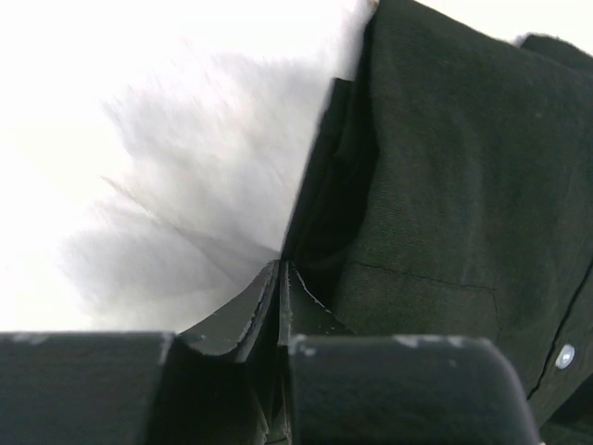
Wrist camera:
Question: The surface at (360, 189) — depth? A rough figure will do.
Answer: 6 inches.

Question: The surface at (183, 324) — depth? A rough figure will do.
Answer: 6 inches.

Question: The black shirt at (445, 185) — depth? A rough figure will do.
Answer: 6 inches.

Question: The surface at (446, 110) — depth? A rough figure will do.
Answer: 6 inches.

